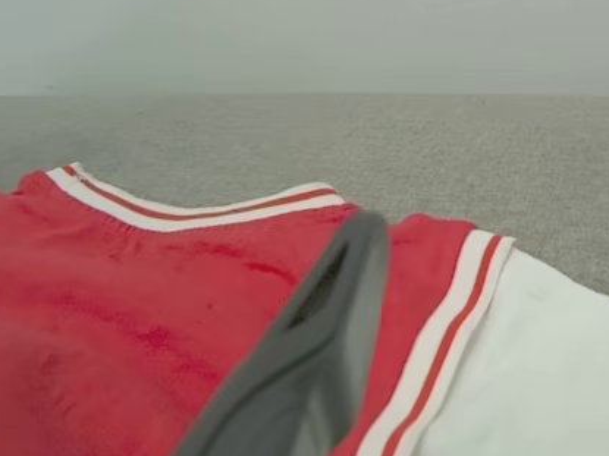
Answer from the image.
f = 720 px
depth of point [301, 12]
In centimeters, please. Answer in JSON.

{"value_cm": 62}

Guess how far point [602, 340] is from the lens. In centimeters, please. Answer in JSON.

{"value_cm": 21}

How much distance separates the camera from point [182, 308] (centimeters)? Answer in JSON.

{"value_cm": 28}

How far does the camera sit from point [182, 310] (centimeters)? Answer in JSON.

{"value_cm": 27}

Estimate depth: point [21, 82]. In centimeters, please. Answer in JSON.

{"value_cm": 84}

